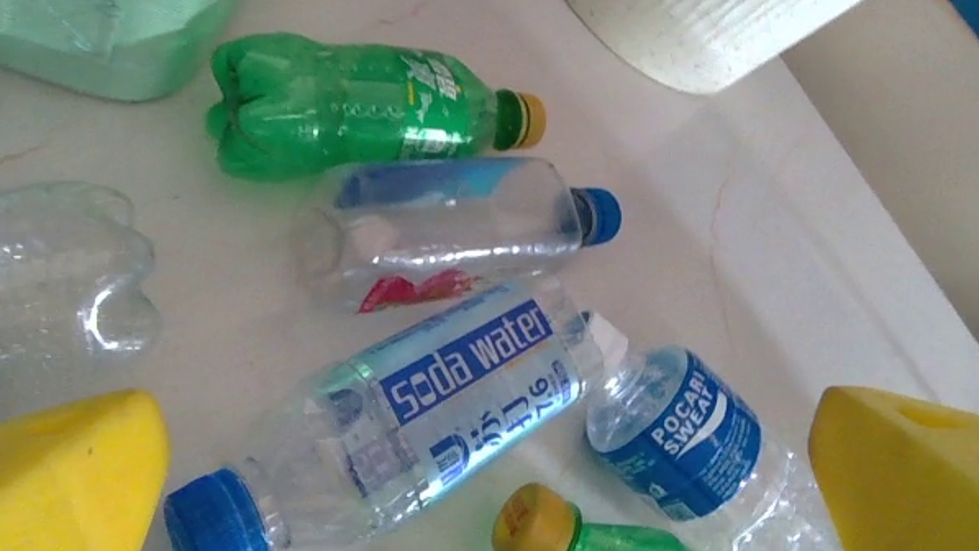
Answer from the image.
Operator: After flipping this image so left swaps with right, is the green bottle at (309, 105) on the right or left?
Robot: right
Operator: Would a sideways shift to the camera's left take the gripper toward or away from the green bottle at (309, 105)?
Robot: toward
